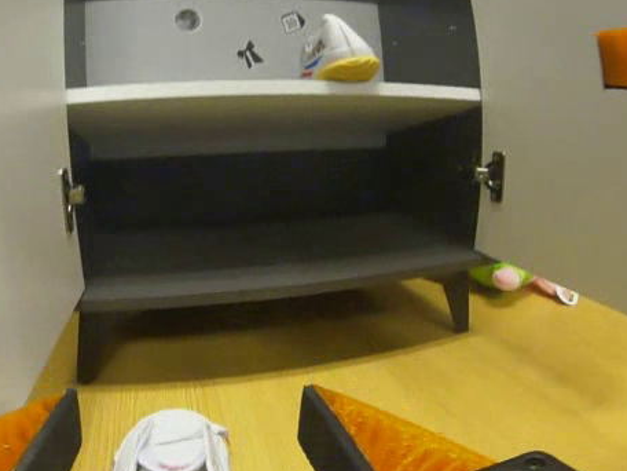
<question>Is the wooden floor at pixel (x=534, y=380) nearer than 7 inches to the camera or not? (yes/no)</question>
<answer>no</answer>
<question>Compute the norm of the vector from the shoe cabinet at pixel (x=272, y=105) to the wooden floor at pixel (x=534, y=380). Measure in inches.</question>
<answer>approx. 16.7 inches</answer>
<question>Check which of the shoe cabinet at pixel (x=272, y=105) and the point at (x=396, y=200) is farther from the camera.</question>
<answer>the point at (x=396, y=200)</answer>
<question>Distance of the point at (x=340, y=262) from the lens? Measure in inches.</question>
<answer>approx. 18.0 inches</answer>
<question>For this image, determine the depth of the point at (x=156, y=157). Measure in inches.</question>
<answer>approx. 21.9 inches</answer>
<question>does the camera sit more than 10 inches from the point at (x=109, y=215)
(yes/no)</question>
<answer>yes</answer>
